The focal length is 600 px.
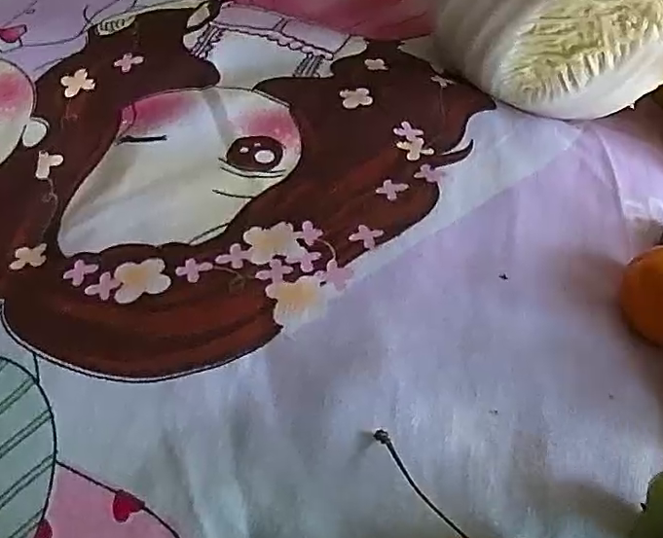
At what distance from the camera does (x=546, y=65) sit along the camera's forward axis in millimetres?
220

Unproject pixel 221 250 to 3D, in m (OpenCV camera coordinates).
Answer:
(-0.034, -0.007, 0.185)

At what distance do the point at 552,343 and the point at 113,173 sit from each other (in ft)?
0.52

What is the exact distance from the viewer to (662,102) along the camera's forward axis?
269 mm

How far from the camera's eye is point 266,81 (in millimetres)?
234

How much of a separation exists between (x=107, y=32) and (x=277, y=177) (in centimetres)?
11.3

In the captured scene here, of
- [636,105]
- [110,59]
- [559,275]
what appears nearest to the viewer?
[559,275]

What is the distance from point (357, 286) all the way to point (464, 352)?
0.04 meters

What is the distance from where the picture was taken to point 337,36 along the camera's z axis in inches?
10.28

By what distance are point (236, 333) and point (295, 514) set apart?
0.05 meters

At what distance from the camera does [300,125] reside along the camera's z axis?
0.725ft

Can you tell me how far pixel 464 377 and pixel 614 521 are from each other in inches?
2.44

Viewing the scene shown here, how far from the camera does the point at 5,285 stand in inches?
6.60

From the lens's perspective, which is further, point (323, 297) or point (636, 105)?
point (636, 105)

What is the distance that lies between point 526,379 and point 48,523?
14.1cm

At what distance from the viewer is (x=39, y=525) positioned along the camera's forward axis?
0.417ft

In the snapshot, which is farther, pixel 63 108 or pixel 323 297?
pixel 63 108

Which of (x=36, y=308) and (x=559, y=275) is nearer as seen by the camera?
(x=36, y=308)

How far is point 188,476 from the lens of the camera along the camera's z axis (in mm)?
141

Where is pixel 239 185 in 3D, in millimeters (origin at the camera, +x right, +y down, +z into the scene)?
(-32, -29, 201)

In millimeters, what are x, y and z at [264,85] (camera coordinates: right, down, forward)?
(-29, -74, 232)

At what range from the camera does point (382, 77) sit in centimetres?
24.7

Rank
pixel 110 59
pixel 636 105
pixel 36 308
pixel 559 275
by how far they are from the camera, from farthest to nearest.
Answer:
1. pixel 636 105
2. pixel 110 59
3. pixel 559 275
4. pixel 36 308
